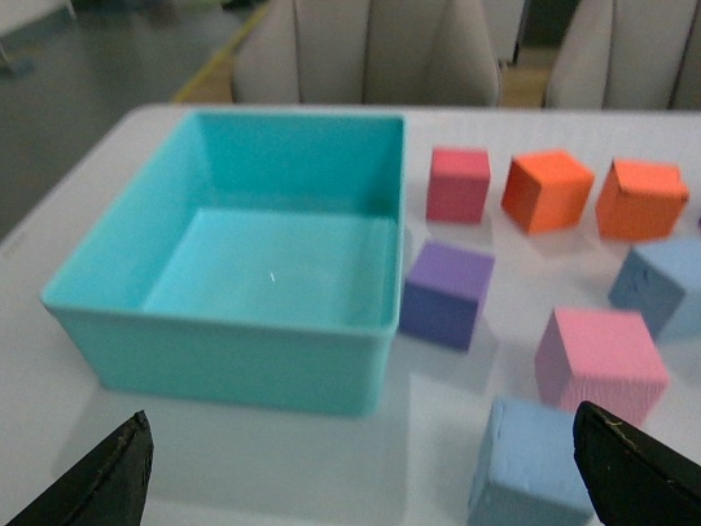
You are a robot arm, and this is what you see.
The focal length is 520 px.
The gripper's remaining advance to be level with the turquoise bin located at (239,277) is 0.382 meters.
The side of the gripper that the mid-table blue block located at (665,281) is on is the right.
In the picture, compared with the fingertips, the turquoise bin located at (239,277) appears higher.
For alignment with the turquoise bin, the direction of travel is left.
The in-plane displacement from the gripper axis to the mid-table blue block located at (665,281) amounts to 0.273 meters right and 0.117 meters down.
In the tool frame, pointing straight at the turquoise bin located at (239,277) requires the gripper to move down.
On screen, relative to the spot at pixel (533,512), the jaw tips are higher.
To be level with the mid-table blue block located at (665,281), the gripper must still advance 0.272 meters.
